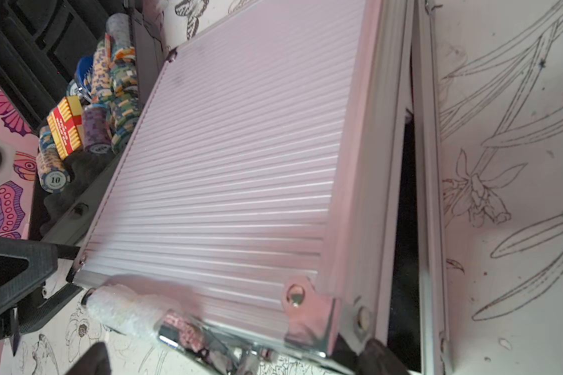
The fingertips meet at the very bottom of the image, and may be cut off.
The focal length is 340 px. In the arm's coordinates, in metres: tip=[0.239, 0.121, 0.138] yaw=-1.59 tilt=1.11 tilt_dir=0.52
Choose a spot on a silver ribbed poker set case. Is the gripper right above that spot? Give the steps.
Silver ribbed poker set case: at (246, 218)
Where the gripper would land: (283, 358)
Gap right in the picture ≈ -0.025 m
Gap up in the picture ≈ 0.051 m
Picture right, in the arm's axes = (cos(yaw), sin(yaw)) = (cos(-1.59), sin(-1.59)) = (-0.019, -1.000)
Picture up, in the arm's axes = (-sin(yaw), cos(yaw)) = (1.000, -0.019)
Move = gap right × picture right + gap up × picture up = -0.025 × (-0.019, -1.000) + 0.051 × (1.000, -0.019) = (0.051, 0.024) m
New position = tip + move = (0.239, 0.121) + (0.051, 0.024) = (0.290, 0.145) m
Length of the move = √(0.051² + 0.024²) = 0.056 m
Lined up (within 0.02 m)? 0.056 ≥ 0.02, so no
